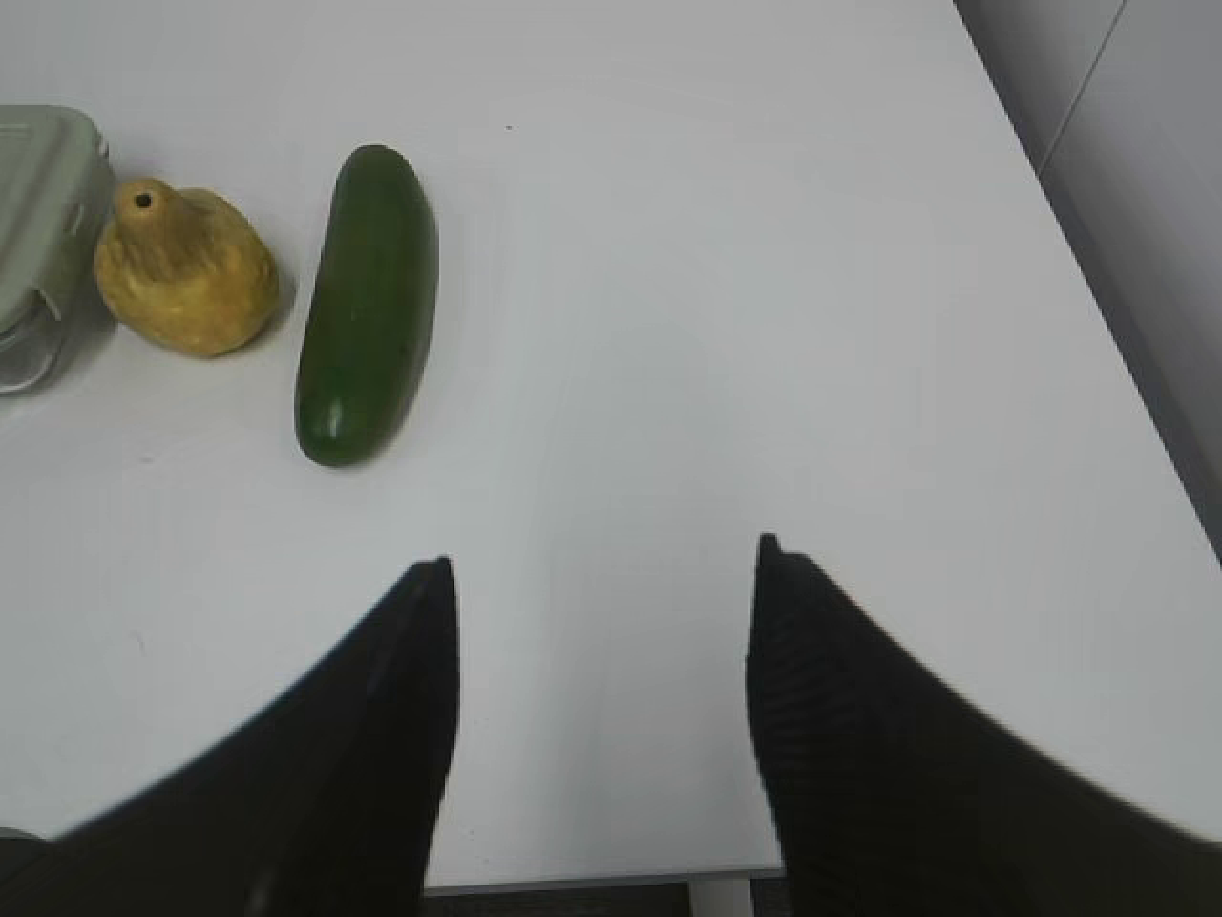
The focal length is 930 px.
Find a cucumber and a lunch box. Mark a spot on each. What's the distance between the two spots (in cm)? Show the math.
Cucumber: pixel (367, 302), depth ≈ 40.0 cm
Lunch box: pixel (42, 211), depth ≈ 39.3 cm
Gap across the image ≈ 13.7 cm
Depth gap = 40.0 - 39.3 = 0.7 cm
Total distance = √(gap across the image² + depth gap²) = √(13.7² + 0.7²) = 13.7 cm
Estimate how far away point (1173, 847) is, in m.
0.06
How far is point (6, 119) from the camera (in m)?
0.42
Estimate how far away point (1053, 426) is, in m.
0.42
